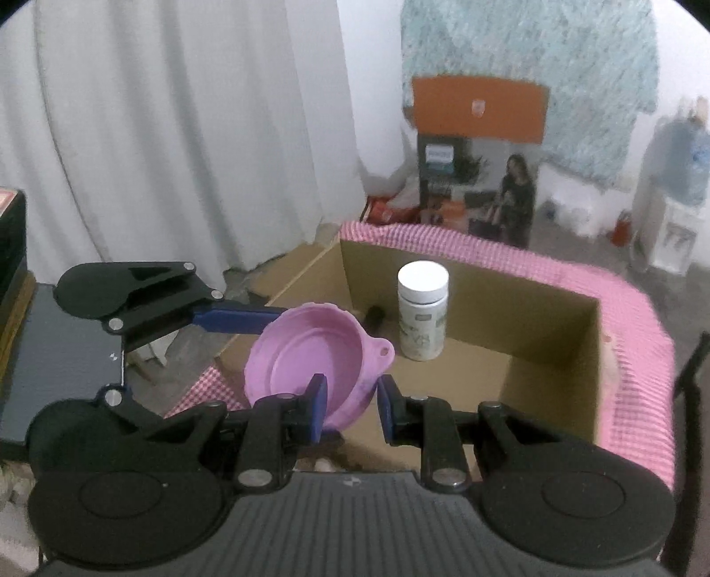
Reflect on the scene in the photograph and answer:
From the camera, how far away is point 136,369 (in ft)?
3.258

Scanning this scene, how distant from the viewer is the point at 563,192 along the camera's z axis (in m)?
1.385

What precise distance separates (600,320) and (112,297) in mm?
360

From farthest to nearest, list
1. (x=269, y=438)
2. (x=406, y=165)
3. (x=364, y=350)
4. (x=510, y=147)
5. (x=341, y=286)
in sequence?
(x=406, y=165), (x=510, y=147), (x=341, y=286), (x=364, y=350), (x=269, y=438)

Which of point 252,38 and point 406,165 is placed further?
point 406,165

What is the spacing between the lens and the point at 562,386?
310mm

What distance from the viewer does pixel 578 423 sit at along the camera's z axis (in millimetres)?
216

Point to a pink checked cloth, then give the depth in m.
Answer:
(639,306), 0.371 m

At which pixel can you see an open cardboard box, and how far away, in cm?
(524,284), 30.0 cm

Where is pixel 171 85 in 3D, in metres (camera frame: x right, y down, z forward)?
(-0.604, -0.723, 0.815)

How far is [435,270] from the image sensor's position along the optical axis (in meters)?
0.329

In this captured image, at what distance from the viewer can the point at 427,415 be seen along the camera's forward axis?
90 mm

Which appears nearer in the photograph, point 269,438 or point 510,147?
point 269,438

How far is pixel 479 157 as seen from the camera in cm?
97.9

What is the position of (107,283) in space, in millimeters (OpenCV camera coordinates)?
(-121, -9, 132)

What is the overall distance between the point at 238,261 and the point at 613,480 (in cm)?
145.6

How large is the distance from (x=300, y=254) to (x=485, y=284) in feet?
2.915

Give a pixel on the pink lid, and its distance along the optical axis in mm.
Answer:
(311, 360), 169 mm

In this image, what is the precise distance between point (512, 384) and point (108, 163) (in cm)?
115.6

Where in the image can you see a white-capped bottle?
(422, 318)

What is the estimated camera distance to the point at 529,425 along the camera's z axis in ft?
0.244
